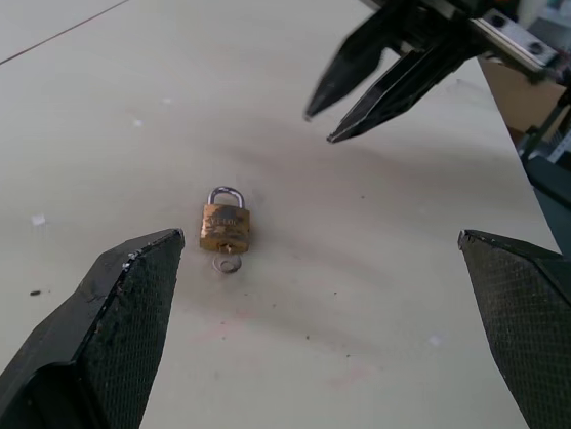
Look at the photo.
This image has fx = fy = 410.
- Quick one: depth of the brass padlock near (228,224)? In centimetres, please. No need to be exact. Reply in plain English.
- Along the camera's viewing axis, the brass padlock near (228,224) is 20 centimetres out.
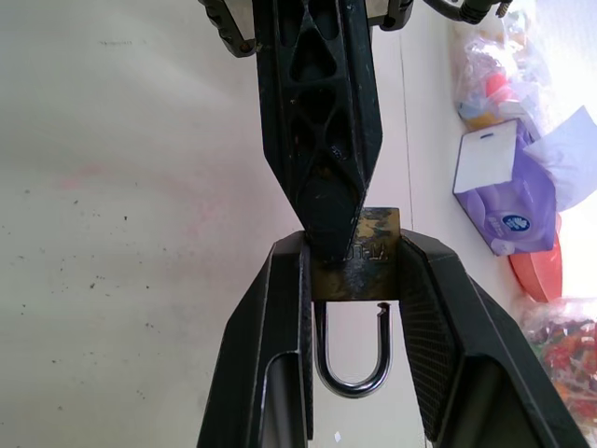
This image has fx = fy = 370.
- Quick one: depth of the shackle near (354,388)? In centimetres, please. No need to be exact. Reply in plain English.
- Along the camera's viewing axis, the shackle near (354,388) is 10 centimetres out.
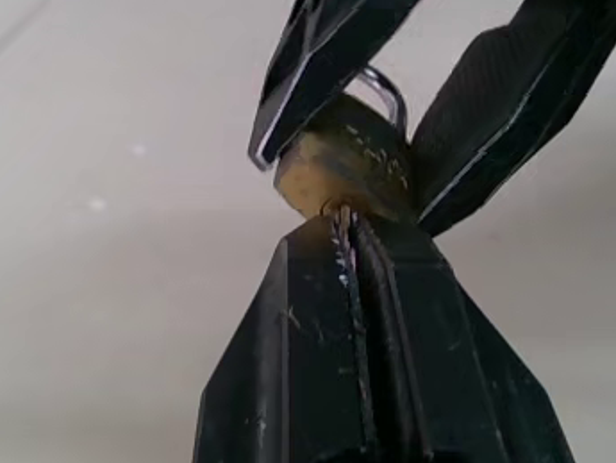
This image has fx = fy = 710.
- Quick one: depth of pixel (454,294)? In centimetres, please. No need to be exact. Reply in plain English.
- Along the camera's viewing axis, pixel (454,294) is 7 centimetres out.
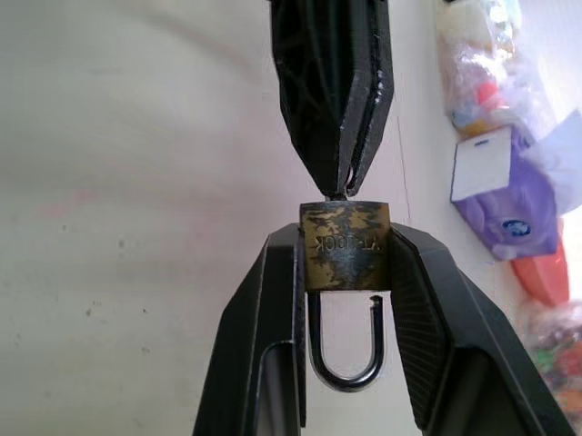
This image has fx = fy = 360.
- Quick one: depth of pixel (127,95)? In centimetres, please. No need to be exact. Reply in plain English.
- Along the camera's viewing axis, pixel (127,95) is 15 centimetres out.
